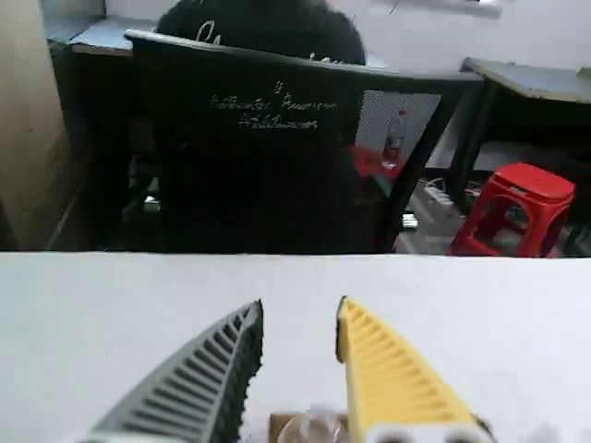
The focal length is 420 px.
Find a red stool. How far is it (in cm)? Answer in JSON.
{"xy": [545, 196], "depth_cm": 155.3}
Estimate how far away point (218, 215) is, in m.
0.684
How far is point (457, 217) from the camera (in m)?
2.115
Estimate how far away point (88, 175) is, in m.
1.561
